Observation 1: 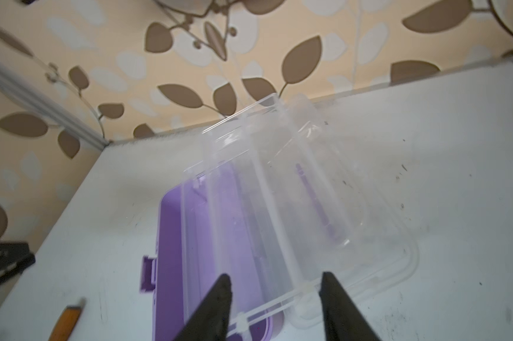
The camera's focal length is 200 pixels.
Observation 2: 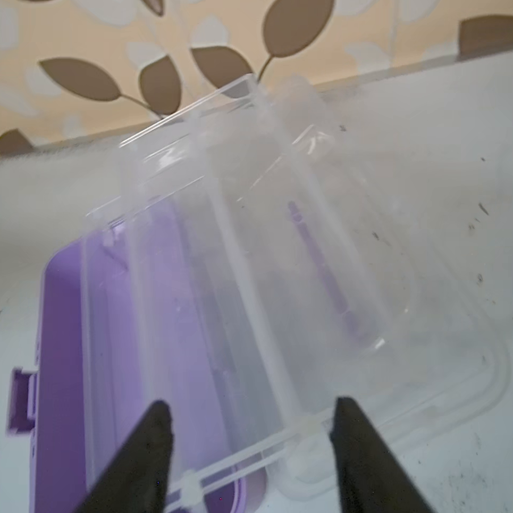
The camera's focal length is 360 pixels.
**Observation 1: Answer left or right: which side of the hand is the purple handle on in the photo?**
left

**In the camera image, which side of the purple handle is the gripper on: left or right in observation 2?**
right

